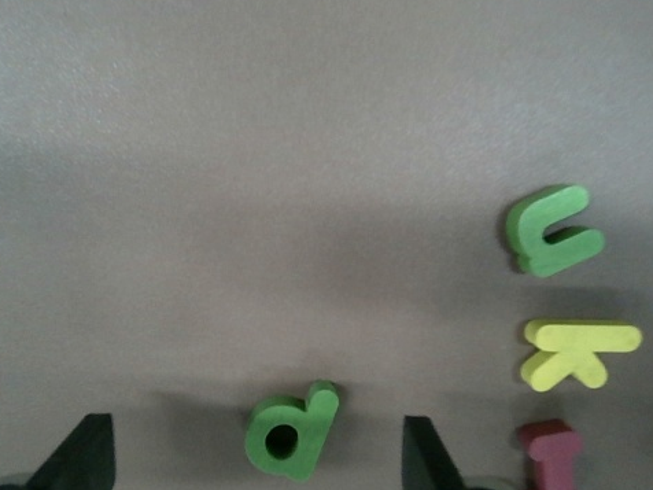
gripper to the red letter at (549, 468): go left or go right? Right
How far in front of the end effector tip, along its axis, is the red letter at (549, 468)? ~0.6 cm
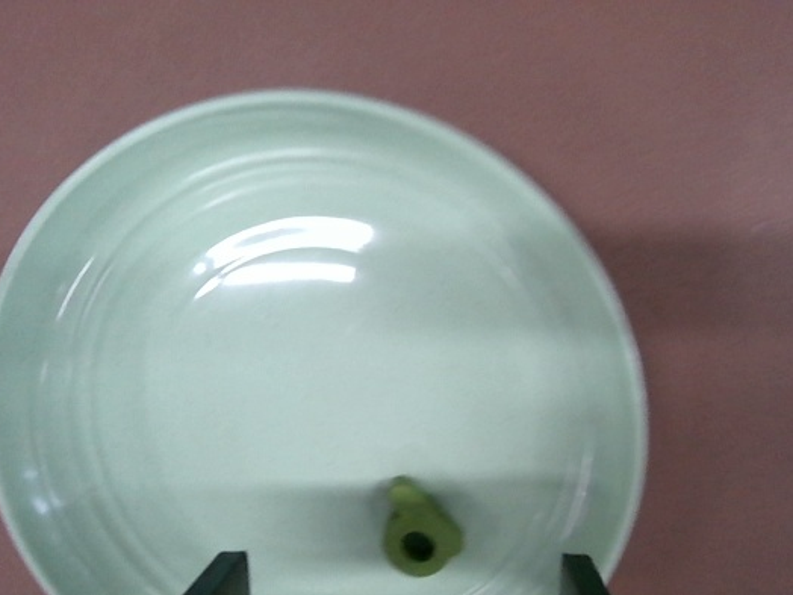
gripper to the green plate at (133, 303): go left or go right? Left
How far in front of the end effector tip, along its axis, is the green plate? ~3.1 cm
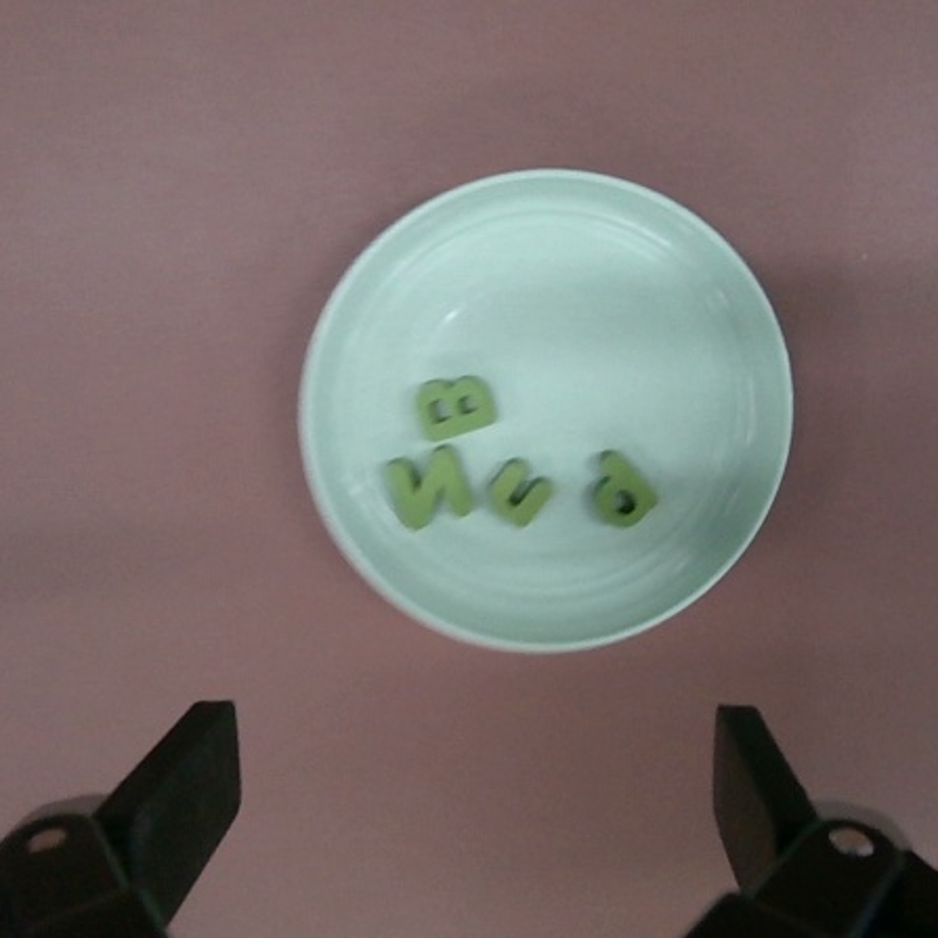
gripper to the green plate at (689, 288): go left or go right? Right
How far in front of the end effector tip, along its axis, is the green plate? ~18.8 cm
